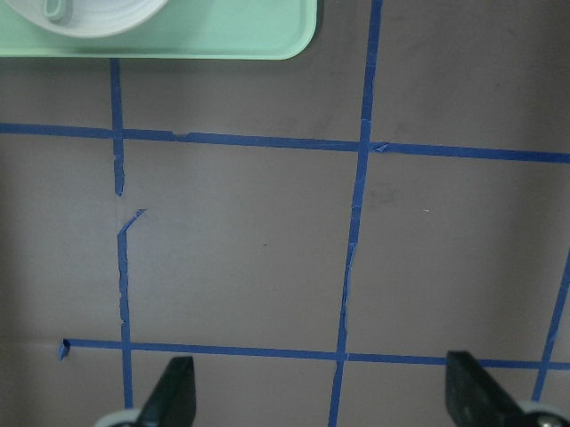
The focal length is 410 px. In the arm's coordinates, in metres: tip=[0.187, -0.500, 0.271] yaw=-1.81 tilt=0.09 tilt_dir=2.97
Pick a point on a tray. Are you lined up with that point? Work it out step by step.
Tray: pixel (191, 28)
Where the gripper would land: (298, 220)
Error right in the image ≈ -0.094 m
Error up in the image ≈ 0.185 m
Image right, in the arm's axes = (cos(yaw), sin(yaw)) = (cos(-1.81), sin(-1.81)) = (-0.237, -0.972)
Image up, in the arm's axes = (-sin(yaw), cos(yaw)) = (0.972, -0.237)
Move = error right * image right + error up * image up = -0.094 * (-0.237, -0.972) + 0.185 * (0.972, -0.237) = (0.202, 0.048) m
New position = tip + move = (0.187, -0.500) + (0.202, 0.048) = (0.389, -0.452) m
Length of the move = sqrt(0.202^2 + 0.048^2) = 0.208 m
Lined up (within 0.02 m)? 0.208 >= 0.02, so no
